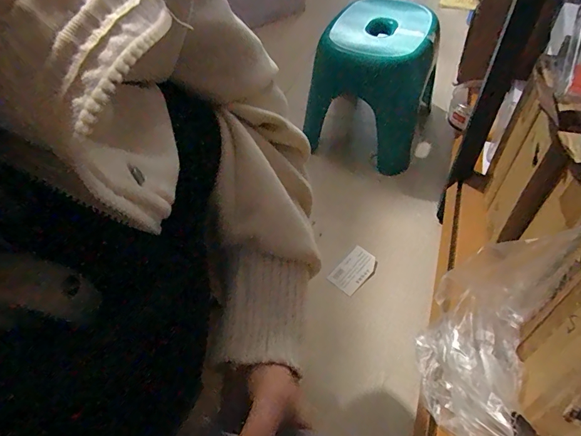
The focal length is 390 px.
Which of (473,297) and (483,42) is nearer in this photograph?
(473,297)

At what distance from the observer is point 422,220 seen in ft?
2.420

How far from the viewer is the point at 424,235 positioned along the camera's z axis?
2.383 feet

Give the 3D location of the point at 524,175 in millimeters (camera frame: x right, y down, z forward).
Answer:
(315, -57, 505)

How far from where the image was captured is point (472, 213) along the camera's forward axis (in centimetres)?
59.7

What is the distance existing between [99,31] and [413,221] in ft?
2.302

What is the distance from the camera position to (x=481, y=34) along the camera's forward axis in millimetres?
709

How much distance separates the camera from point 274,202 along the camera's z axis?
11.16 inches

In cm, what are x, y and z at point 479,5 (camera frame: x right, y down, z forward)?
(34.7, -38.7, 68.2)

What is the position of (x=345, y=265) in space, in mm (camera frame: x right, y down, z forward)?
(98, 84, 679)

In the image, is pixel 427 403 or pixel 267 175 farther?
pixel 427 403

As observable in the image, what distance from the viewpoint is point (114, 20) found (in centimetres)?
11.6

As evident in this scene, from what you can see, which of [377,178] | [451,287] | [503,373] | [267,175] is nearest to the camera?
[267,175]

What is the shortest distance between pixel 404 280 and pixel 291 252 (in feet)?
1.599

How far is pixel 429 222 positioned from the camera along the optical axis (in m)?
0.728

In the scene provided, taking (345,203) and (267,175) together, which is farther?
(345,203)

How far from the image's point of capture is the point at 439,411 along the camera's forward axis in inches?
16.48

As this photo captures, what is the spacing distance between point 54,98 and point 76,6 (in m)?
0.027

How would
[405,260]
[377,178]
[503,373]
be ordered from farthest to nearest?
[377,178], [405,260], [503,373]

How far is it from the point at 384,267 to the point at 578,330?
430mm

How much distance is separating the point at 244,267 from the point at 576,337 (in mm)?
285

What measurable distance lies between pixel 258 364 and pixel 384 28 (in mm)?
735

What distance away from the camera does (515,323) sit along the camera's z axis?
0.410m
